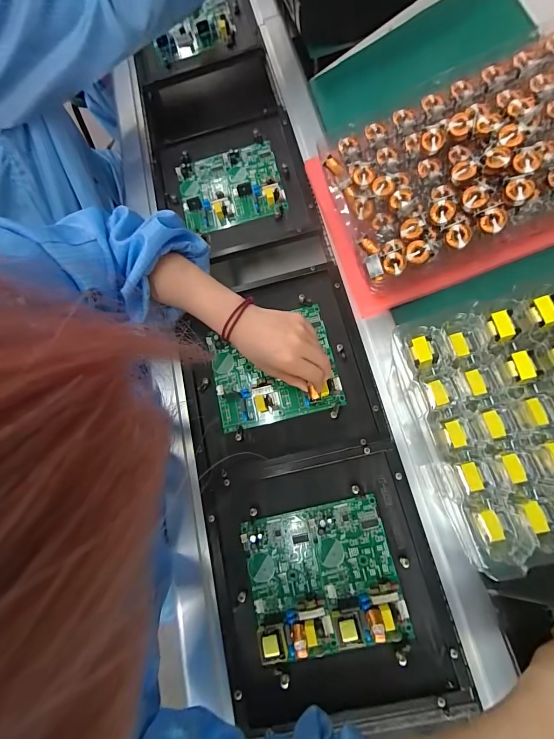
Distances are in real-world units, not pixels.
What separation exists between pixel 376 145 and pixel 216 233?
0.231 meters

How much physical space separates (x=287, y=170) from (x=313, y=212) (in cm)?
7.7

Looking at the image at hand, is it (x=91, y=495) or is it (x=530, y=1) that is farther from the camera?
(x=530, y=1)

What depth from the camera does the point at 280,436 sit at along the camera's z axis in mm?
409

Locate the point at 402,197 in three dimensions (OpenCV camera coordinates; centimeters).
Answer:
(13.0, -17.9, 35.3)

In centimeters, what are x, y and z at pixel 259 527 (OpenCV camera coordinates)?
(-2.0, 17.6, 37.9)

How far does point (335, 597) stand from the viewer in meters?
0.350

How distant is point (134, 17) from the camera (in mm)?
414

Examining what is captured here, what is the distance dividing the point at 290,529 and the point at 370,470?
4.36 inches

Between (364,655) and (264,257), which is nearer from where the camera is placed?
(364,655)

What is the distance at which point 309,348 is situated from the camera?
0.339 m

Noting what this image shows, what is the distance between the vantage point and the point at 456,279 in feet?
1.306

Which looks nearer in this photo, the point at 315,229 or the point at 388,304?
the point at 388,304

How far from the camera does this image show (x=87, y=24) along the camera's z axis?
405mm

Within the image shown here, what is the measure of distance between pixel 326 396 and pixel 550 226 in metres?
0.301

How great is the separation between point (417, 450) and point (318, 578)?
6.77 inches

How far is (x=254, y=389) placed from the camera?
418mm

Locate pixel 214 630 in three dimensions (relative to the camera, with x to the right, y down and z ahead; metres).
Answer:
(-0.069, 0.287, 0.373)

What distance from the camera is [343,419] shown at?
0.404 meters

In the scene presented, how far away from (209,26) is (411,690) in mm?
913

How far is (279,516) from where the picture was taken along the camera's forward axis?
1.250 feet
